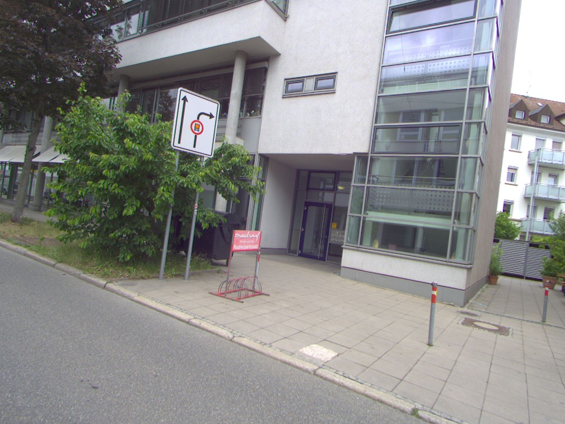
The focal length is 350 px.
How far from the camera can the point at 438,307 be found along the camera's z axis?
8045 millimetres

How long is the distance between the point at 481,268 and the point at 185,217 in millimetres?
9728

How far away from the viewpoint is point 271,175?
1345 centimetres

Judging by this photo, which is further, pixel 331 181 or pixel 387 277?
pixel 331 181

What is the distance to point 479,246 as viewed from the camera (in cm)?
1040

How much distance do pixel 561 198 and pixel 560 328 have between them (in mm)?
30122

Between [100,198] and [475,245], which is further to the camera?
[475,245]

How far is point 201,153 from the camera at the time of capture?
7.27m

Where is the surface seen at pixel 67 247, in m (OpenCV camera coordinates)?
(-5.09, 0.82, 8.46)

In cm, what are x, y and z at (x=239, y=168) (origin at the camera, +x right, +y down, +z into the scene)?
(-99, -97, 818)

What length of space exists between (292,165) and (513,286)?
11080 millimetres

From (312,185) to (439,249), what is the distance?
6607mm

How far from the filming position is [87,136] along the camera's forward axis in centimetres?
724

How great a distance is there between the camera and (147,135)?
21.8ft

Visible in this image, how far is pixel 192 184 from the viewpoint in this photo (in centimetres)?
693

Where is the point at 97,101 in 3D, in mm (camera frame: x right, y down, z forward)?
(-3890, -2232, 7579)

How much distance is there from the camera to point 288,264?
1164 centimetres

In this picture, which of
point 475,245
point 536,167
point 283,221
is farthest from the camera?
point 536,167

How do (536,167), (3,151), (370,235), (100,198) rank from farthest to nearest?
1. (536,167)
2. (3,151)
3. (370,235)
4. (100,198)

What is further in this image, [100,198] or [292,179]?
[292,179]

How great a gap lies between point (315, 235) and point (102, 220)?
10724 mm

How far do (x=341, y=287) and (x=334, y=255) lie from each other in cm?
873

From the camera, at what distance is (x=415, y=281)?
921 centimetres
